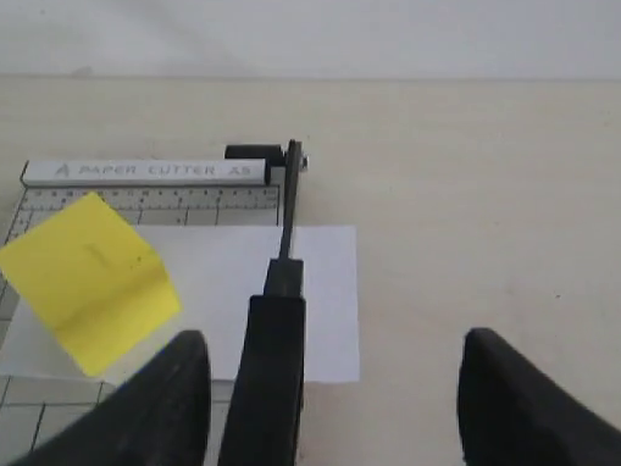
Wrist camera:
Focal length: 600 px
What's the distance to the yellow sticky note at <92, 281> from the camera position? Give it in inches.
12.2 in
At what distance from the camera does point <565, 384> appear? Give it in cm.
37.0 cm
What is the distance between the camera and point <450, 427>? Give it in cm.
35.7 cm
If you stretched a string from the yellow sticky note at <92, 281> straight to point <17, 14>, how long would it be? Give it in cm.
31.5 cm
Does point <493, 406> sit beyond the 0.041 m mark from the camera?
Yep
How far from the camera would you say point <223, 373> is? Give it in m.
0.340 m
